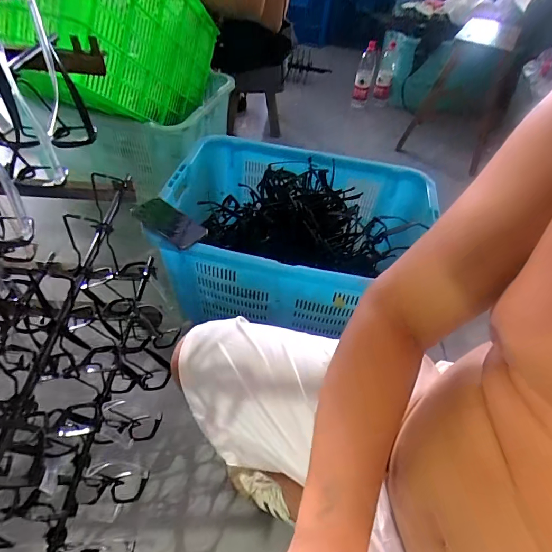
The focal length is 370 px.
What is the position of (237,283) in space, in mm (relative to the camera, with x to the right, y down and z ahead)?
(-84, 17, 809)

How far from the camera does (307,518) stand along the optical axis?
293 millimetres

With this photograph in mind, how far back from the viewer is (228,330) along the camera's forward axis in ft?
1.774

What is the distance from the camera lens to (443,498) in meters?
0.323

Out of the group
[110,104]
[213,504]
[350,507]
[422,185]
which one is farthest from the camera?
[422,185]

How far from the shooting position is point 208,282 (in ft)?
2.752

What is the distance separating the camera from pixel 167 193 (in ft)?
2.900

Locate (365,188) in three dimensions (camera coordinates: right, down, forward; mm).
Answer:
(250, -246, 1047)

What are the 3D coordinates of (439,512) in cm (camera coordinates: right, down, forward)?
(14.2, 20.6, 32.4)

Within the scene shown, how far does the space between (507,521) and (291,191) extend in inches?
34.48

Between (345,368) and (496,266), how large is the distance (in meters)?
0.154

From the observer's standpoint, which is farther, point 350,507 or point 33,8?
point 33,8

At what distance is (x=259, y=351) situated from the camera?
20.10 inches

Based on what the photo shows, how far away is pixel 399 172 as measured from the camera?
3.388ft

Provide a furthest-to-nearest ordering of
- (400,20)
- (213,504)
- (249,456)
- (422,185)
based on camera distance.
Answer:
1. (400,20)
2. (422,185)
3. (213,504)
4. (249,456)

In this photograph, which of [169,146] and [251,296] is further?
[169,146]

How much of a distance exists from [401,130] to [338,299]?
170.3cm

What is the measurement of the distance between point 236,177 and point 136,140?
0.955 feet

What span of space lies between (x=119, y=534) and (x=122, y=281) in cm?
46.9

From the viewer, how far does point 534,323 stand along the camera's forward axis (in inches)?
9.76

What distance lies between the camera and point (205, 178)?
1.029 m

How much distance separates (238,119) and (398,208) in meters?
1.103
